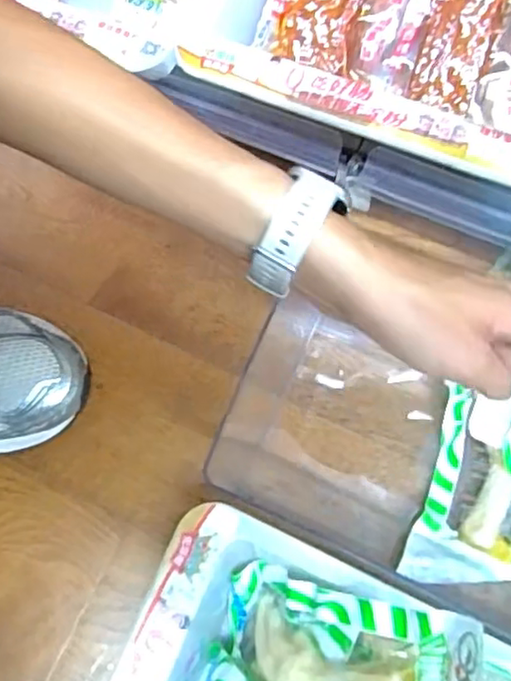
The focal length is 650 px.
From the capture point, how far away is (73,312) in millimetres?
528

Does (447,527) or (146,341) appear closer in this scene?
(447,527)

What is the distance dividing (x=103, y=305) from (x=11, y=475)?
0.143m

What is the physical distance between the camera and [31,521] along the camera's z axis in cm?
48.2

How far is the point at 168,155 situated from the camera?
294 millimetres

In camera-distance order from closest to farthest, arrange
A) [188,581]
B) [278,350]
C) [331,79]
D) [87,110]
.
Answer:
[87,110], [331,79], [188,581], [278,350]

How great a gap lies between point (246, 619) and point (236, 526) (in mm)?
76

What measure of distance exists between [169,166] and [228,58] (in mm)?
123

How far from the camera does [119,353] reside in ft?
1.691

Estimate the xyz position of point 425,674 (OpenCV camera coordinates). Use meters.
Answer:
(0.080, 0.156, 0.346)

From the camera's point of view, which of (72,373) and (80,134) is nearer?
(80,134)

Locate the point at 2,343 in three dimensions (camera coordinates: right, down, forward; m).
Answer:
(-0.182, -0.001, 0.462)

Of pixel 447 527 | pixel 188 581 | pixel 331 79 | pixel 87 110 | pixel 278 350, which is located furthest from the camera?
pixel 278 350

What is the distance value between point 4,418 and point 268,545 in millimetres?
197

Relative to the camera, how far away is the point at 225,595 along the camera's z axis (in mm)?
449

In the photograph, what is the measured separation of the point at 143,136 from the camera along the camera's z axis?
0.960ft

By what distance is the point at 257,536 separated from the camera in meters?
0.413

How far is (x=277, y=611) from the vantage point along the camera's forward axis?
42.0 cm

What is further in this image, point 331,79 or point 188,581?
point 188,581

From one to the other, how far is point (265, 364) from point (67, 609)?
0.700ft

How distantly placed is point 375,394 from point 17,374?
0.261 m

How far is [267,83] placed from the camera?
37.3cm

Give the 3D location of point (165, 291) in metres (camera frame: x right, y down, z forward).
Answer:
(-0.075, -0.043, 0.528)
